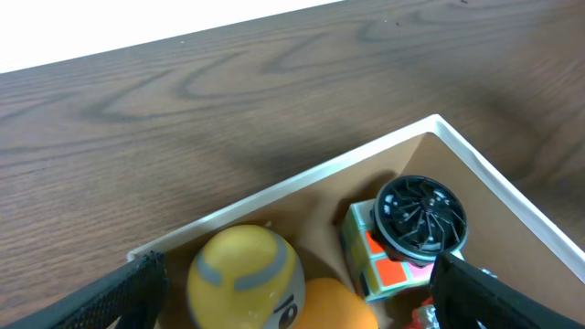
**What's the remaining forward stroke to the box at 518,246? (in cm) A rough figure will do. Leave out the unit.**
5

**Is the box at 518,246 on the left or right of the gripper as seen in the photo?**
right

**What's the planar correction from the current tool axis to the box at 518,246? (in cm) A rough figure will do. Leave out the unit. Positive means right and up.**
(12, -4)

